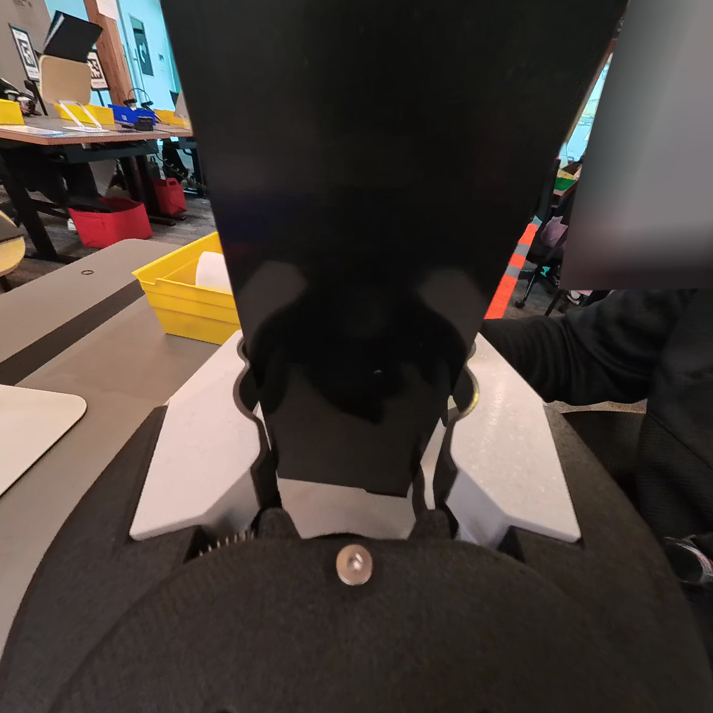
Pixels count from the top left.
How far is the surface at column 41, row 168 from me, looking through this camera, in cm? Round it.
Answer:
Its depth is about 192 centimetres.
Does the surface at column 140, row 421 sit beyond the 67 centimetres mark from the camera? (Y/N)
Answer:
N.
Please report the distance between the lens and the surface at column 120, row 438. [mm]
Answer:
Approximately 321 millimetres.
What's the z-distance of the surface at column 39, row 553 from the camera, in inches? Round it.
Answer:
It's about 9 inches away.
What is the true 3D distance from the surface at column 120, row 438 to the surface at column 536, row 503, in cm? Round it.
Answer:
Roughly 39 centimetres.
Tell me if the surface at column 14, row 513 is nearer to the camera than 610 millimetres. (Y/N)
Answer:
Y.
